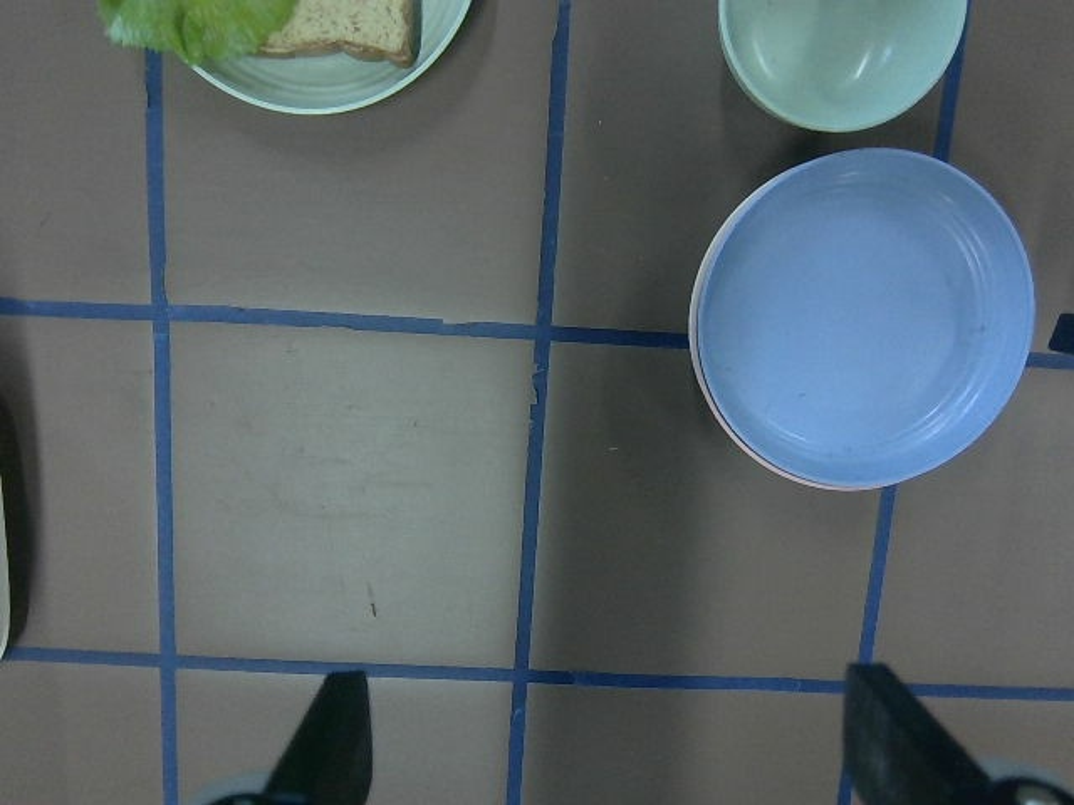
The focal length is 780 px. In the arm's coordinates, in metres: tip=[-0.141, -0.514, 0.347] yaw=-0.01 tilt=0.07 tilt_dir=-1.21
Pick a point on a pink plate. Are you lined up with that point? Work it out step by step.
Pink plate: pixel (740, 436)
Where the gripper would land: (546, 401)
Offset right in the picture ~ 0.120 m
Offset up in the picture ~ -0.020 m
Picture right, in the arm's axes = (cos(yaw), sin(yaw)) = (cos(-0.01), sin(-0.01)) = (1.000, -0.010)
Picture up, in the arm's axes = (-sin(yaw), cos(yaw)) = (0.010, 1.000)
Move = offset right * picture right + offset up * picture up = 0.120 * (1.000, -0.010) + (-0.020) * (0.010, 1.000) = (0.120, -0.021) m
Target = tip + move = (-0.141, -0.514) + (0.120, -0.021) = (-0.021, -0.535) m
Length of the move = sqrt(0.120**2 + (-0.021)**2) = 0.122 m
Lined up (within 0.02 m)? 0.122 >= 0.02, so no
